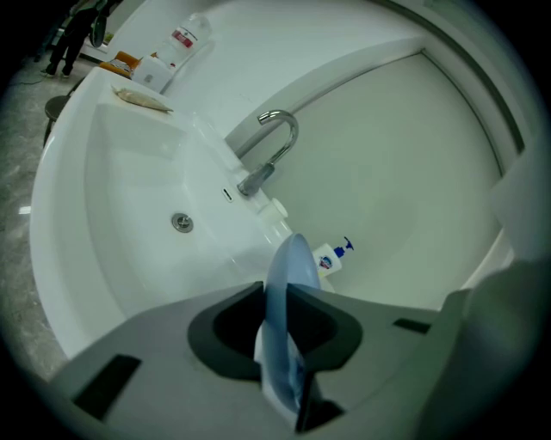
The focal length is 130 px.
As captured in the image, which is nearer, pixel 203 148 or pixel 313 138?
pixel 203 148

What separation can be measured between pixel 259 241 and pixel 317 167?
410mm

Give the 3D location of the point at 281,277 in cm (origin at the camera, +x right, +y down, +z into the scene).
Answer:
(0.5, 4.8, 10.2)

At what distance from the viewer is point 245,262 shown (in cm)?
37.6

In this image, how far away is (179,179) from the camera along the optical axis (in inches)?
14.54

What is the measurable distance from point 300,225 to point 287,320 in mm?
511

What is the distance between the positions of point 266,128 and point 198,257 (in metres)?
0.616

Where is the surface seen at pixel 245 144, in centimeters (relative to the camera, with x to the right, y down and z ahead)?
(-14.4, -36.8, 57.6)

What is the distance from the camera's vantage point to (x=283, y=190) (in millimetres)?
587

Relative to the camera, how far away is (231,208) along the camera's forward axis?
0.376 m

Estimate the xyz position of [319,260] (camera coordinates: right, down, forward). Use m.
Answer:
(0.133, 0.123, 0.368)

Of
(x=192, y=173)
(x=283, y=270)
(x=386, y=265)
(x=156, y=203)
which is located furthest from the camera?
(x=386, y=265)

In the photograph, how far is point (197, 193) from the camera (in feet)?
1.229

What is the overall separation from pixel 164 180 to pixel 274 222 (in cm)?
37.7

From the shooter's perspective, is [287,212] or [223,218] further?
[287,212]

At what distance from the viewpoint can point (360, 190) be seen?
0.504 m

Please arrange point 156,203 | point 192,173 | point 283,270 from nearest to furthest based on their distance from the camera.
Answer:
point 283,270, point 156,203, point 192,173

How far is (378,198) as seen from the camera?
1.596 ft

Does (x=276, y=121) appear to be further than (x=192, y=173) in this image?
Yes

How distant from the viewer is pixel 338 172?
0.519 m

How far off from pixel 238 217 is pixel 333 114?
2.107 ft

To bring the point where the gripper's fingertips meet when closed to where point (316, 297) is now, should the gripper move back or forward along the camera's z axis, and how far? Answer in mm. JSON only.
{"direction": "back", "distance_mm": 35}

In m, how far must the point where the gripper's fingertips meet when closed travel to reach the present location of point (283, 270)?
0.012

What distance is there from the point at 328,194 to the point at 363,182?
171mm

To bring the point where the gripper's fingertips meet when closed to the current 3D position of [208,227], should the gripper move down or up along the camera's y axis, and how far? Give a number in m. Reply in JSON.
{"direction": "up", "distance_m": 0.030}

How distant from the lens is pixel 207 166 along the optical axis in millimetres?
373

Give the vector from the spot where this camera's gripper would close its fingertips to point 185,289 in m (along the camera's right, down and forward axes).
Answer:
(-0.205, 0.100, 0.123)
